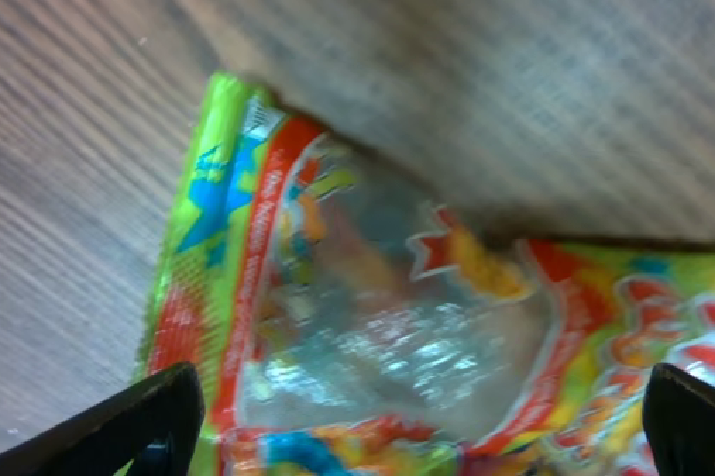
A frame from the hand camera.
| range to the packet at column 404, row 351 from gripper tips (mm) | 34 |
